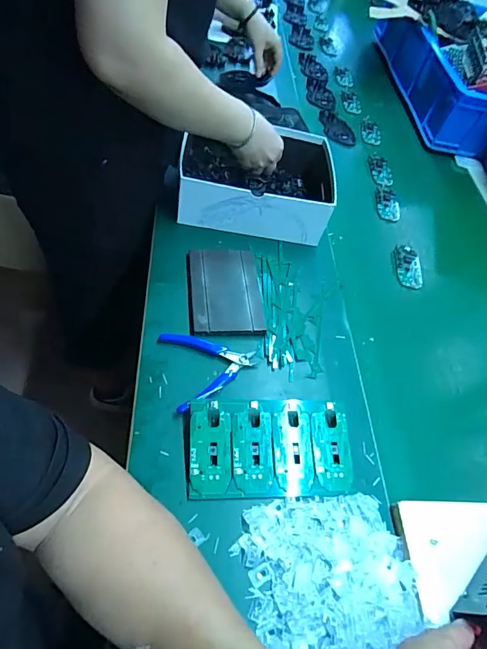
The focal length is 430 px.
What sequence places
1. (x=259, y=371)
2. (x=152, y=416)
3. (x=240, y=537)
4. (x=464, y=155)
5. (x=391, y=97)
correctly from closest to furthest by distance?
(x=240, y=537), (x=152, y=416), (x=259, y=371), (x=464, y=155), (x=391, y=97)

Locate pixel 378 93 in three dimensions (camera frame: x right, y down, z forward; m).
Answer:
(0.389, -0.668, 1.235)

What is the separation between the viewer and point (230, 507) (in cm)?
45.1

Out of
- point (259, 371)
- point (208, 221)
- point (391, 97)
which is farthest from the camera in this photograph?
point (391, 97)

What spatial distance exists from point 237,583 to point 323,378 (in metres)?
0.262

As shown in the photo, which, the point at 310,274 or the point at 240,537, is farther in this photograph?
the point at 310,274

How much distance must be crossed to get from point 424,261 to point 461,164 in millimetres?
393

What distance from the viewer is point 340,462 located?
1.631ft

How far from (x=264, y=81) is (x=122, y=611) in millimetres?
978

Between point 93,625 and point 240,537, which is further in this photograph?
point 240,537

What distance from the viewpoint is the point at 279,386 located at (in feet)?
1.804

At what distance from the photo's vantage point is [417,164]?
3.711 ft

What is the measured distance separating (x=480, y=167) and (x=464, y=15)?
0.501 metres

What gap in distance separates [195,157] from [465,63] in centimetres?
72.7

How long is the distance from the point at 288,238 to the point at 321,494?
0.395 meters

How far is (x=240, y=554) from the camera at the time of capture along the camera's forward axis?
0.430 m

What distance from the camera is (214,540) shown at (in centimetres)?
43.3

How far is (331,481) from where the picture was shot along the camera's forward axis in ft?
1.590

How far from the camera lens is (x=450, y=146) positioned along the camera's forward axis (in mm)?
1025

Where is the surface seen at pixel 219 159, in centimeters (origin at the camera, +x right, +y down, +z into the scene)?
(-4.2, -28.3, 73.3)

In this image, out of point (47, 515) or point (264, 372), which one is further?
point (264, 372)

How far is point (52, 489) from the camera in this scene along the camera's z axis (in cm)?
34.0

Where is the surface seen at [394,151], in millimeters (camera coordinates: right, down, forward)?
(418, -480, 1184)
